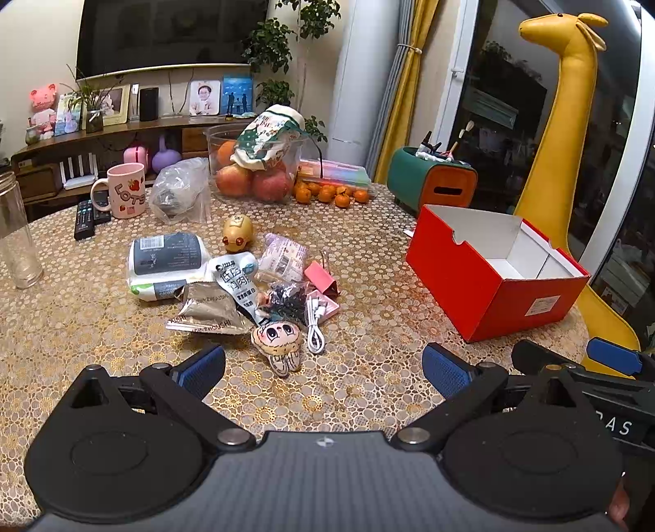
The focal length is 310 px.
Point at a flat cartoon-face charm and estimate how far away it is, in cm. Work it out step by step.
Pixel: (278, 342)
Edges: (264, 321), (299, 367)
Size in pixels = √((299 − 264)² + (367 − 321)²) = 58 px
True size ≈ 6.1 cm
Depth = focal length × true size ÷ size in pixels = 310 × 6.1 ÷ 58 = 32.6 cm
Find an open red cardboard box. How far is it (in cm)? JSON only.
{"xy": [491, 287], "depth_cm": 33.8}
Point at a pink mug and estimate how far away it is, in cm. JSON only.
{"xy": [125, 197], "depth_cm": 49.7}
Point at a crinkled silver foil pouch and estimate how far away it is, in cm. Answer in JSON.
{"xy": [209, 313], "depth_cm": 31.7}
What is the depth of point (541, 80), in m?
2.049
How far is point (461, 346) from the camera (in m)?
0.381
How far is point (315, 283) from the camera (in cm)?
41.8
